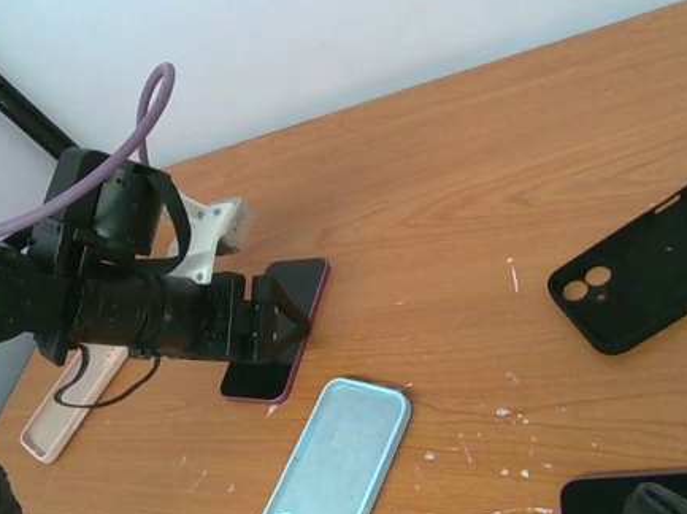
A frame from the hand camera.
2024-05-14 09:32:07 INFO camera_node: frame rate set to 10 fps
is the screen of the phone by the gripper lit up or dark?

it's dark

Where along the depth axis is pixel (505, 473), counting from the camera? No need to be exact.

Roughly 38 cm.

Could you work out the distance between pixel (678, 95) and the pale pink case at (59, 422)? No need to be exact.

Roughly 65 cm.

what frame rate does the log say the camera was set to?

10 fps

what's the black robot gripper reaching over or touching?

it's over a dark phone with a pinkish edge, and seems to be touching it.

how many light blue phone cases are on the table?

just one

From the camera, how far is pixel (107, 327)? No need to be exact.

Roughly 38 cm.

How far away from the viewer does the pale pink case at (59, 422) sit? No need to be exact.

Roughly 64 cm.

